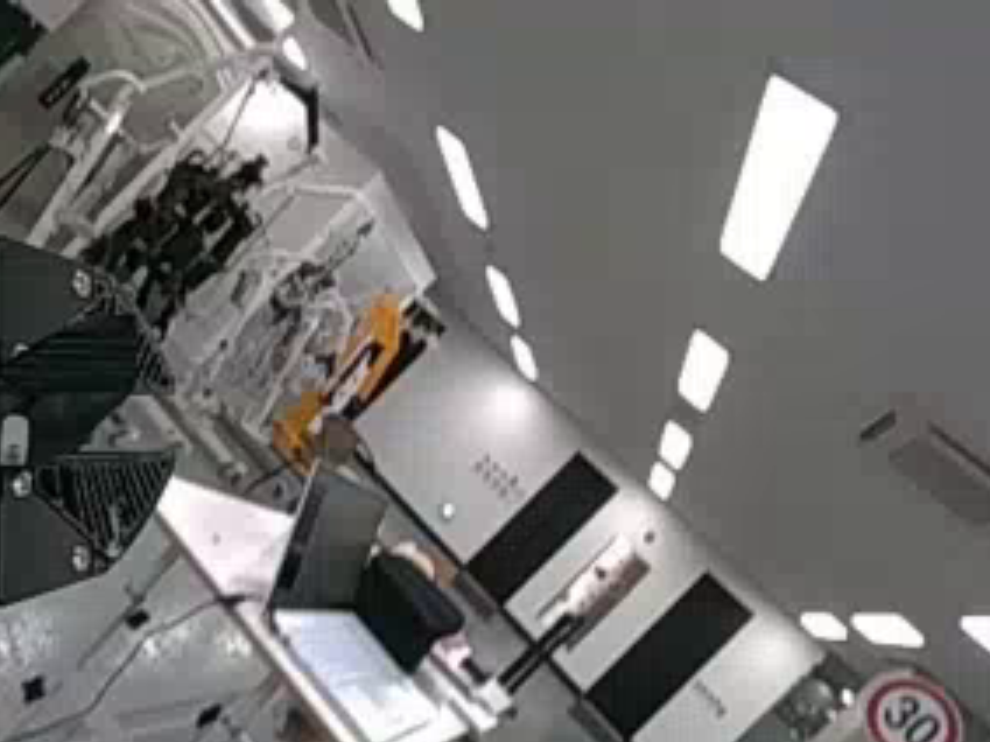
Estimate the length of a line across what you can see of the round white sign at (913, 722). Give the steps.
Physical size ≈ 45.4 cm
Edge pixels: (869, 722), (960, 722)
Size in pixels = 960 - 869 = 91 px
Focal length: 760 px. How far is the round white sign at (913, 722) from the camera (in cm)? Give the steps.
Depth = focal length * physical size / size in pixels = 760 * 45.4 / 91 = 379.2 cm
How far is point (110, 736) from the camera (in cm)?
117.8
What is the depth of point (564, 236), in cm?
531.7
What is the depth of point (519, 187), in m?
5.252
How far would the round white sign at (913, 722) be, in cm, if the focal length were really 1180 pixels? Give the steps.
Depth = focal length * physical size / size in pixels = 1180 * 45.4 / 91 = 588.7 cm
